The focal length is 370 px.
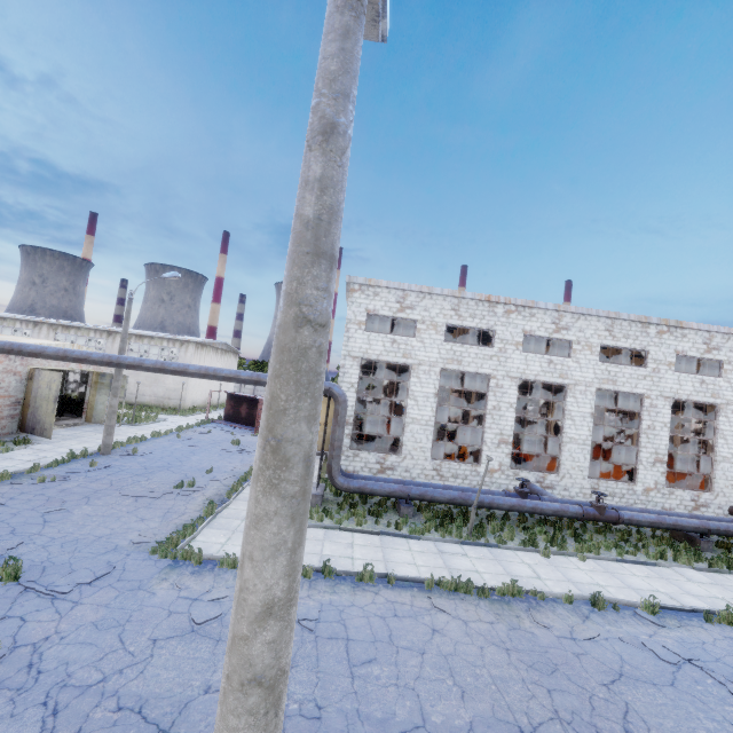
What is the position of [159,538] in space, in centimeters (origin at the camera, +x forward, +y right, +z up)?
(1116, -629, -525)

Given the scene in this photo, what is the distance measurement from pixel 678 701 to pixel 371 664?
610cm

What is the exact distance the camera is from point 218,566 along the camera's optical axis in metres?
9.95

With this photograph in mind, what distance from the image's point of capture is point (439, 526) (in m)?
15.2

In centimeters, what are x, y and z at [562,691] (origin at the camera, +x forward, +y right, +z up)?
(712, 381, -631)

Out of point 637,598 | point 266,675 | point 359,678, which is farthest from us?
point 637,598

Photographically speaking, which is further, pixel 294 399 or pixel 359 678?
pixel 359 678

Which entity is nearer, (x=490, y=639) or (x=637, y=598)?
(x=490, y=639)

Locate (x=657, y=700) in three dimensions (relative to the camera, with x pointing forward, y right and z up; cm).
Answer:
(719, 572, -655)

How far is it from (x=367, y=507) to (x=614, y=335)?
17.1 meters

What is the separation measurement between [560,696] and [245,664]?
26.3ft

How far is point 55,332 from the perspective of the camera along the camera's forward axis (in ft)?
133

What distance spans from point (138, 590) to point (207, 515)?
4.65 m

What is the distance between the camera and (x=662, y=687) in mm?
7547

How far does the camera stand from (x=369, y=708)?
6195 millimetres

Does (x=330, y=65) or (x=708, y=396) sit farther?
(x=708, y=396)

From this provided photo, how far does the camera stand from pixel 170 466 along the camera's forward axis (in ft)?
62.2

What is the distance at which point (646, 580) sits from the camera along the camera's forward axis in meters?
12.6

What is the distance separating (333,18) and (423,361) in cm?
1861

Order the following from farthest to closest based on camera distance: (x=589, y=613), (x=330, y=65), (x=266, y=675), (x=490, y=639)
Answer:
1. (x=589, y=613)
2. (x=490, y=639)
3. (x=330, y=65)
4. (x=266, y=675)

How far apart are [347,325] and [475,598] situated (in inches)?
557

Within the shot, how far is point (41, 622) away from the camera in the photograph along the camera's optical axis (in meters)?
7.20

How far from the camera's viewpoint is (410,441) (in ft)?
66.6
